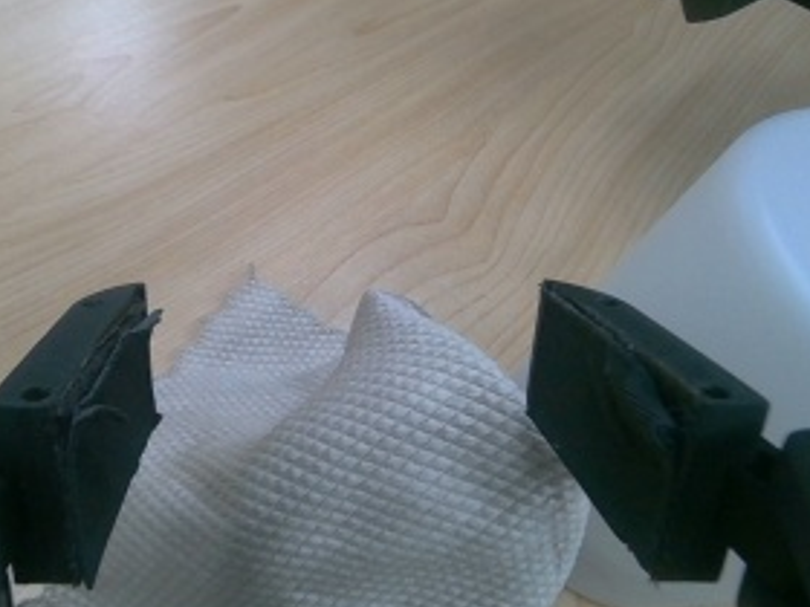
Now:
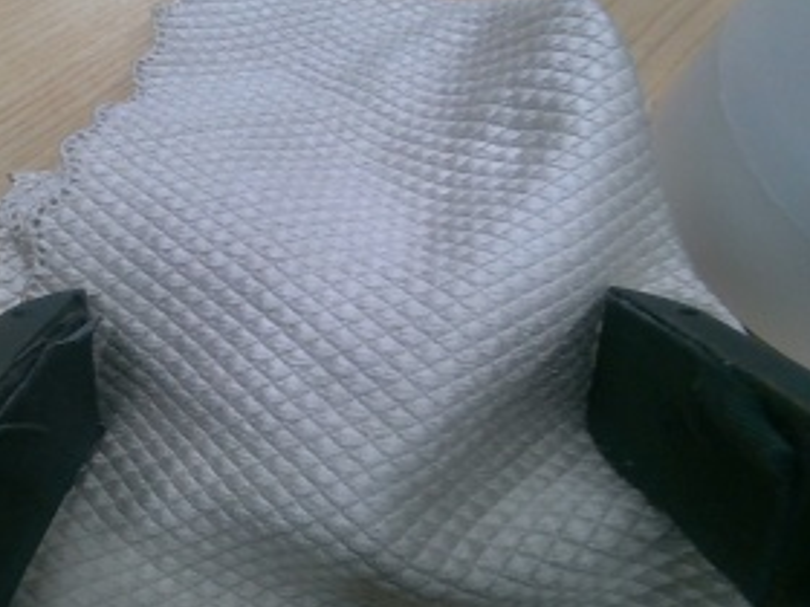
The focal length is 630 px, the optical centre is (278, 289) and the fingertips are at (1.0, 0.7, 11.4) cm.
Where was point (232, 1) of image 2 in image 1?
[254, 320]
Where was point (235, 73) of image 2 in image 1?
[237, 368]
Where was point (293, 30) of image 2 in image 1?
[283, 348]
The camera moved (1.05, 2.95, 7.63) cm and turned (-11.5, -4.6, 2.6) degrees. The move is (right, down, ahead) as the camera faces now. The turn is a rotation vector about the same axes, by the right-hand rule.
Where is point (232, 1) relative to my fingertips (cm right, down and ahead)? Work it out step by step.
Match in image 1: (254, 320)
Lens distortion: small
Corrected for the turn = (254, 320) rotated by (11.5, 4.6, -2.6) degrees = (303, 193)
Parallax in y = 193 - 1 = 192 px
Pixels from centre = 193 - 289 = -96 px
Depth = (focal length × move down - pixels from centre × move ahead) / parallax = (630 × 2.95 - (-96) × 7.63) / 192 = (1858.5 - (-732.48)) / 192 = 2590.98 / 192 = 13.5 cm
Right of the camera = (x - centre x) × depth / focal length = (232 - 278) × 13.5 / 630 = -1.0 cm
Down from the camera = (y - centre y) × depth / focal length = (1 - 289) × 13.5 / 630 = -6.2 cm
From the fingertips = (right, down, depth) - fingertips = (-1.0, -6.2, 13.5) - (1.0, 0.7, 11.4) = (-2.0, -6.9, 2.1) cm
Between the fingers? no
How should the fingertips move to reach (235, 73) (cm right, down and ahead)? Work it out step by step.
Match in image 1: (237, 368)
Lens distortion: small
Corrected for the turn = (237, 368) rotated by (11.5, 4.6, -2.6) degrees = (289, 242)
Parallax in y = 242 - 73 = 169 px
Pixels from centre = 242 - 289 = -47 px
Depth = (focal length × move down - pixels from centre × move ahead) / parallax = (630 × 2.95 - (-47) × 7.63) / 169 = (1858.5 - (-358.61)) / 169 = 2217.11 / 169 = 13.1 cm
Right of the camera = (x - centre x) × depth / focal length = (235 - 278) × 13.1 / 630 = -0.9 cm
Down from the camera = (y - centre y) × depth / focal length = (73 - 289) × 13.1 / 630 = -4.5 cm
From the fingertips = (right, down, depth) - fingertips = (-0.9, -4.5, 13.1) - (1.0, 0.7, 11.4) = (-1.9, -5.2, 1.7) cm
Between the fingers? no
